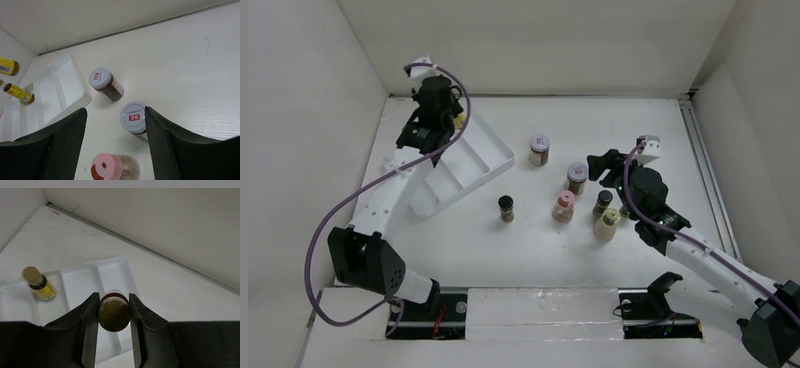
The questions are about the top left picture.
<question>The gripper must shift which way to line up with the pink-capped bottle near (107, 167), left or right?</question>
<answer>left</answer>
